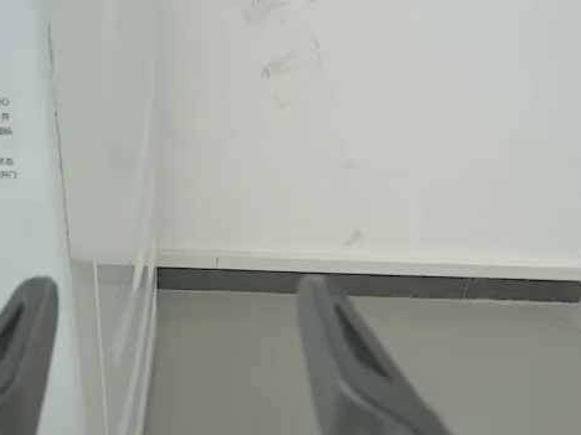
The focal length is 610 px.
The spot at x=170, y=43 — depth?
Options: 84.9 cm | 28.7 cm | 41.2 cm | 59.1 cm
84.9 cm

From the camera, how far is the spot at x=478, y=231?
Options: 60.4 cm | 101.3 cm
101.3 cm

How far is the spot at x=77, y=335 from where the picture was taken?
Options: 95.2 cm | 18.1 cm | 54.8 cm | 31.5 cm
31.5 cm

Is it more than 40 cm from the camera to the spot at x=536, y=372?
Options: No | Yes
Yes

